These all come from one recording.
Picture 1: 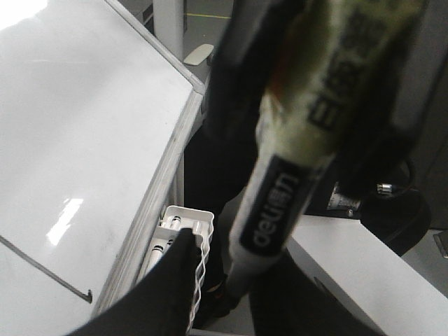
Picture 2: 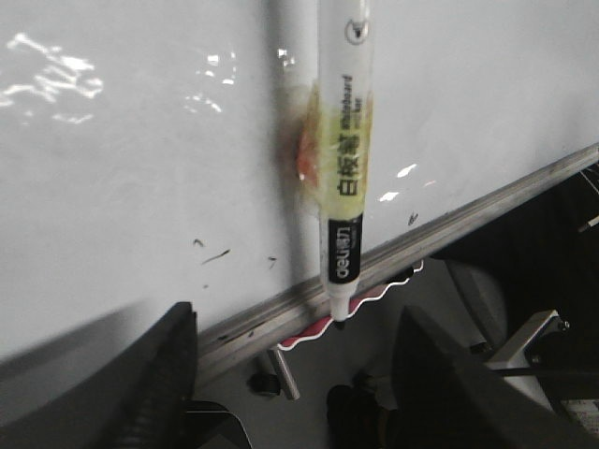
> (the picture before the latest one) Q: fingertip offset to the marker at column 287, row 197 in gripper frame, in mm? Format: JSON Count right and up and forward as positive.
{"right_mm": 13, "up_mm": 38, "forward_mm": -34}
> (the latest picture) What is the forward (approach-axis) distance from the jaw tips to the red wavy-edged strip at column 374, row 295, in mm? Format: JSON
{"answer_mm": 108}
